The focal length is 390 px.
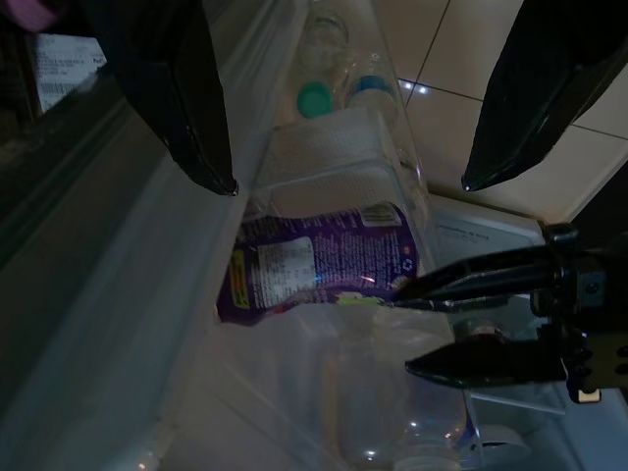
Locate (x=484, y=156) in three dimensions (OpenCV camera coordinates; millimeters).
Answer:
(44, -22, 99)

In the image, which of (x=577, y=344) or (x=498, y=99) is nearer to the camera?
(x=498, y=99)

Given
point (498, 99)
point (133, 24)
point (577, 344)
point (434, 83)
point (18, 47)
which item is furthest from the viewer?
point (434, 83)

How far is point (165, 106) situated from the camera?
0.070 metres

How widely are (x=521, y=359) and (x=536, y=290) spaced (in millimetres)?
35

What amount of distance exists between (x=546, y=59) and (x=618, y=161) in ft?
3.077

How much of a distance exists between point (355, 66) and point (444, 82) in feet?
1.307

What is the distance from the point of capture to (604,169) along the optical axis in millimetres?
799

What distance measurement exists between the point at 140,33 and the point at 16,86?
42.3cm

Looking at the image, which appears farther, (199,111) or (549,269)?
(549,269)

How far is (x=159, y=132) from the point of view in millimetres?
77

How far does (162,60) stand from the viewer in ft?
0.205

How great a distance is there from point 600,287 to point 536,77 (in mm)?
134

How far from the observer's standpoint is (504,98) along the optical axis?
0.086m

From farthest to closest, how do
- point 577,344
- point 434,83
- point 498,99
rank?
point 434,83 > point 577,344 > point 498,99

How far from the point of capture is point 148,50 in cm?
6.2

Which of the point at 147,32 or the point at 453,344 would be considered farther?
the point at 453,344

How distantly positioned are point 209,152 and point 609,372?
193 mm

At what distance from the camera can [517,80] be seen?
0.263ft

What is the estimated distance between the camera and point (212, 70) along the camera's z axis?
8.5 cm

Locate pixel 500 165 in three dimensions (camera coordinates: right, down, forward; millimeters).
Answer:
(44, -18, 90)

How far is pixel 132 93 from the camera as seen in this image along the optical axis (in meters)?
0.068

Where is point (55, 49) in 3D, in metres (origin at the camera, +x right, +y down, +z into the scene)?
(-0.251, -0.187, 0.369)
